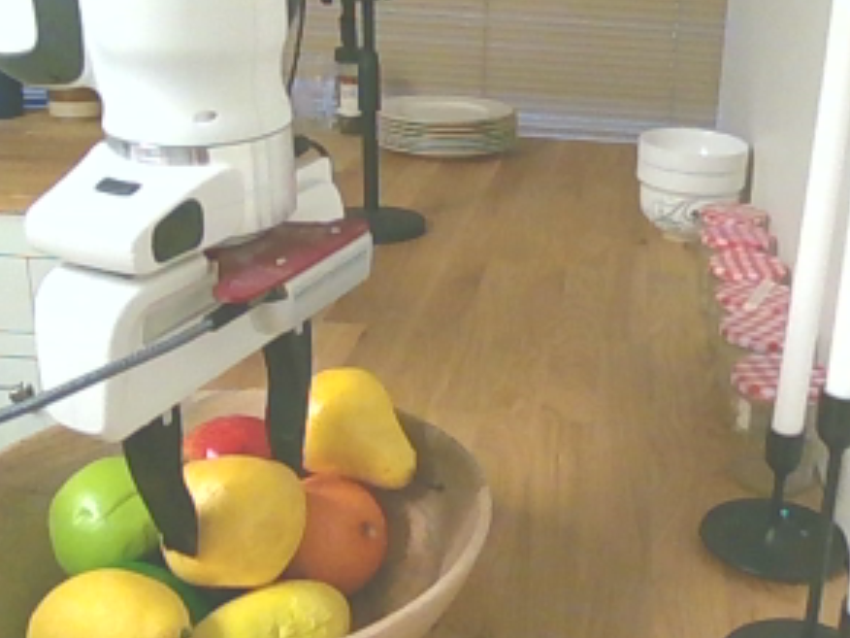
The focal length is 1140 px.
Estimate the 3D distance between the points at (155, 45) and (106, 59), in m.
0.033
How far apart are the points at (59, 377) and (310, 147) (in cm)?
18.7
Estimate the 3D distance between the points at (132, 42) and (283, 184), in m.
0.095
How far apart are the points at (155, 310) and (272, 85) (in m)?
0.116
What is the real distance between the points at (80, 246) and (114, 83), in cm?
7.8
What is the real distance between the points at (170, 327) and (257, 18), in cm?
14.7
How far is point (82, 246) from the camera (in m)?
0.481
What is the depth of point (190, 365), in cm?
54.7
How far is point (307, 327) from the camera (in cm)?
64.2
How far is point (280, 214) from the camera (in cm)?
54.6
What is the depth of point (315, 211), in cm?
61.6
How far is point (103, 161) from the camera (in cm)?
52.2
